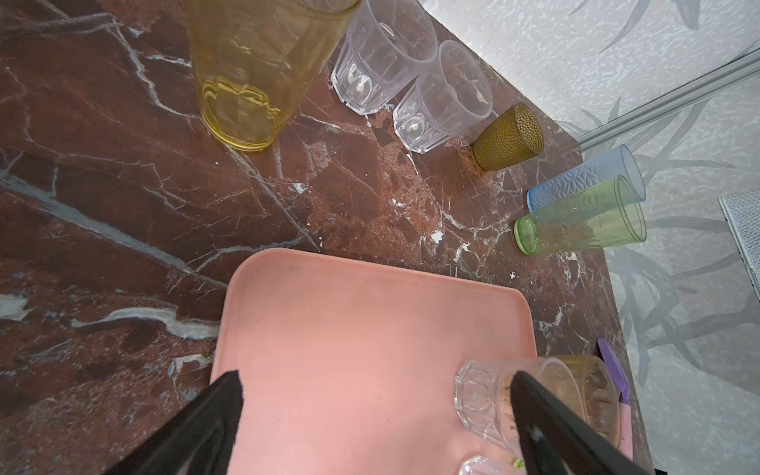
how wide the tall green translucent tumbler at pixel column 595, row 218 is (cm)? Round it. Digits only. 7
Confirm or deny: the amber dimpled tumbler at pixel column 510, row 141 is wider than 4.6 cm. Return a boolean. true
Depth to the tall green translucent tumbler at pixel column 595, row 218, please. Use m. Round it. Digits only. 0.34
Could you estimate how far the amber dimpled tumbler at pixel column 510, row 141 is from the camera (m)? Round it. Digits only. 0.36
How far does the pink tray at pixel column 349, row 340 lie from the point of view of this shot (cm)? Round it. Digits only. 23
